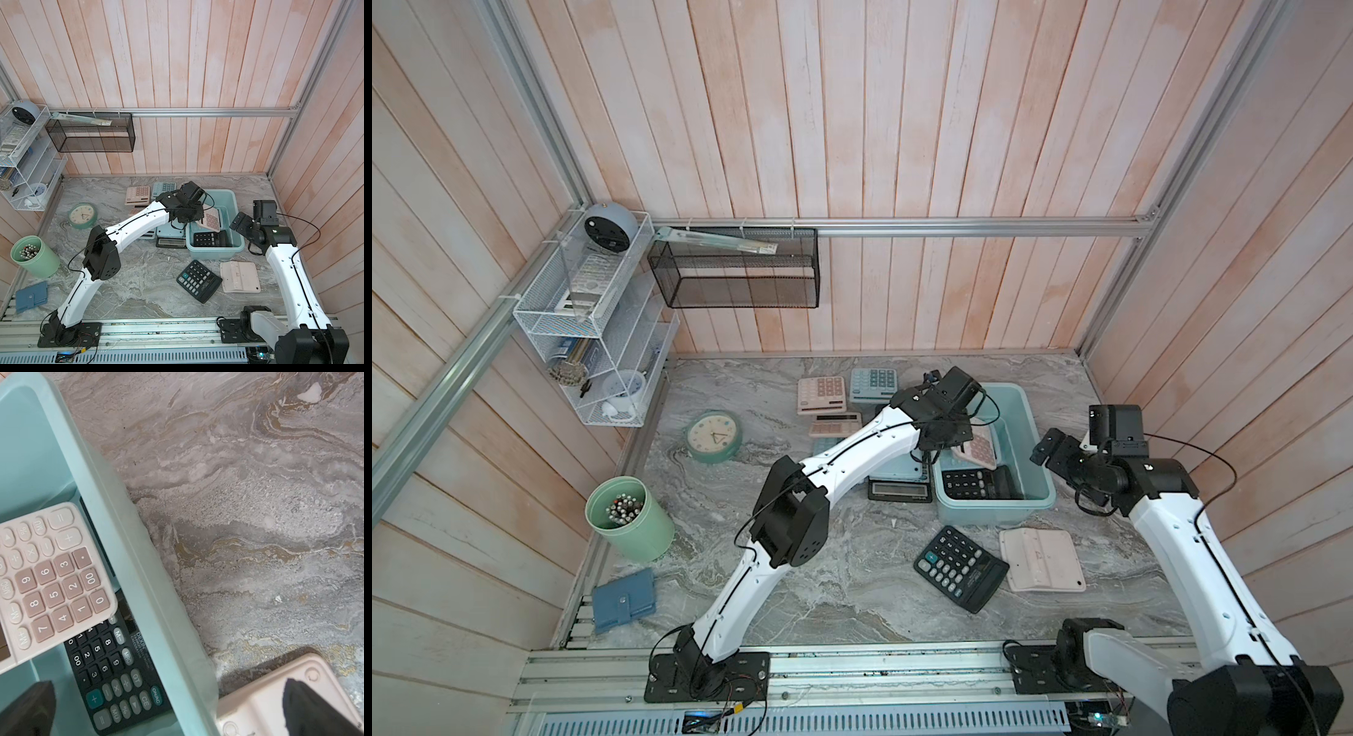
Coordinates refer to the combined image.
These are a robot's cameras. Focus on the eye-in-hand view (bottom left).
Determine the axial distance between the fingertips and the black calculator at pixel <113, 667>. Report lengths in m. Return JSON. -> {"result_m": 0.124}
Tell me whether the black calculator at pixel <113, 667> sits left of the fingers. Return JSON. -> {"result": true}
